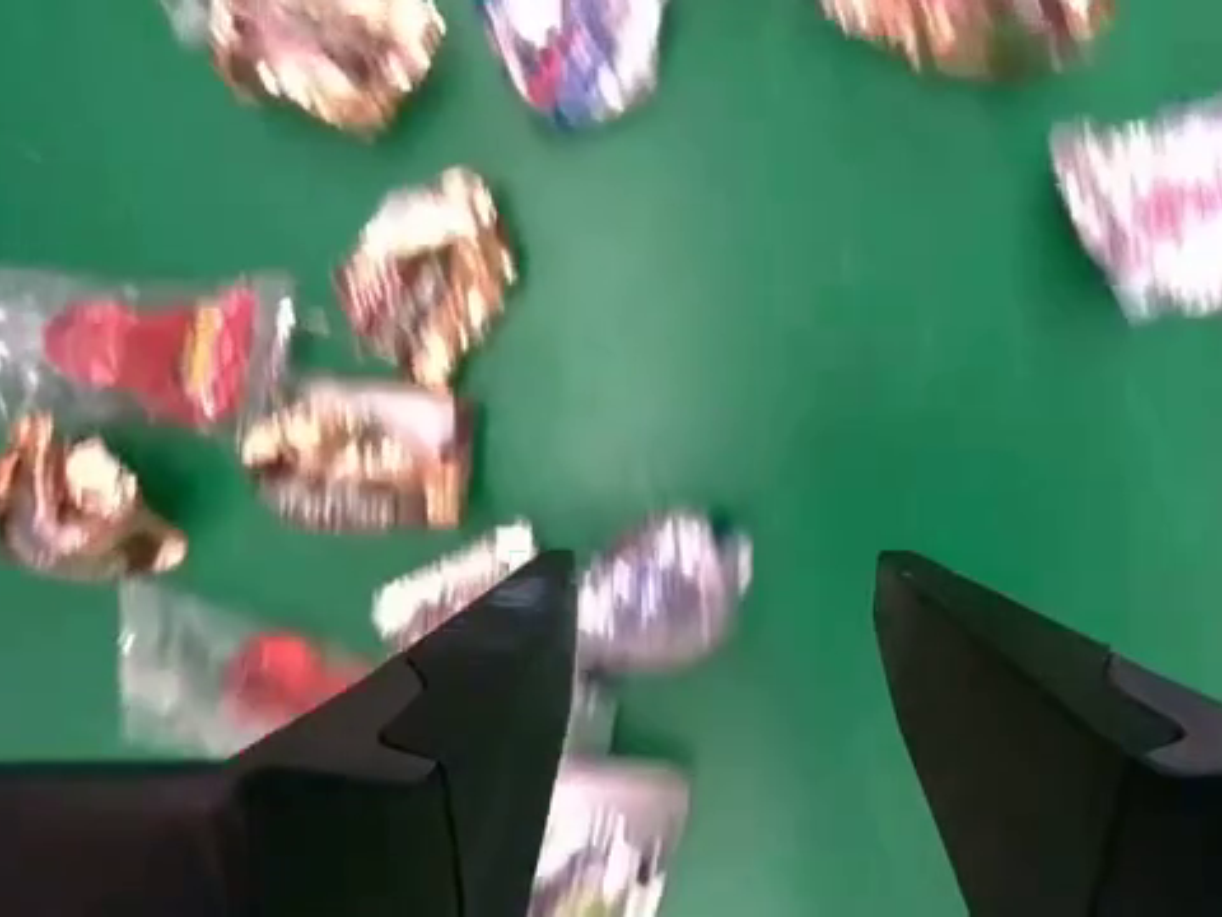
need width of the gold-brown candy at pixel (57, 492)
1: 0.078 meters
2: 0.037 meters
2: 0.037 meters
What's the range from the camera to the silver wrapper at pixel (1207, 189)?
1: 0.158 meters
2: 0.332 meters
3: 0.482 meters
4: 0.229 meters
1: 0.158 meters
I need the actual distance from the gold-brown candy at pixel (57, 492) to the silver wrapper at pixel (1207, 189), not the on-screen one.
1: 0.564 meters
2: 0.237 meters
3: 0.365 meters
2: 0.237 meters
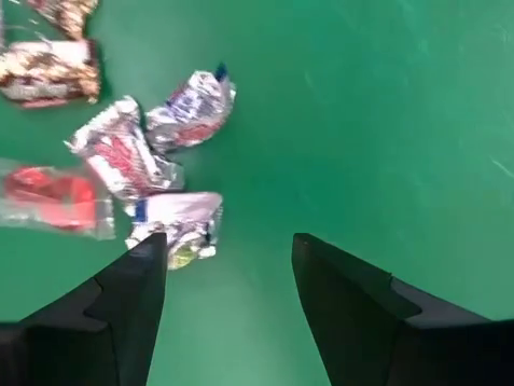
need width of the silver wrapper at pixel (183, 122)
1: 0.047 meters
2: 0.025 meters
2: 0.025 meters
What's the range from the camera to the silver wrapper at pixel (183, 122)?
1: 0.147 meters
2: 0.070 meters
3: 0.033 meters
1: 0.147 meters
